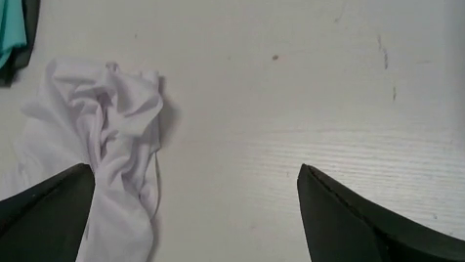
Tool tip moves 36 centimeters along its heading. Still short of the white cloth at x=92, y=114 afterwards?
no
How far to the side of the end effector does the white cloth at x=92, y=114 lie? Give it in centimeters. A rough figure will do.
left 14 centimeters
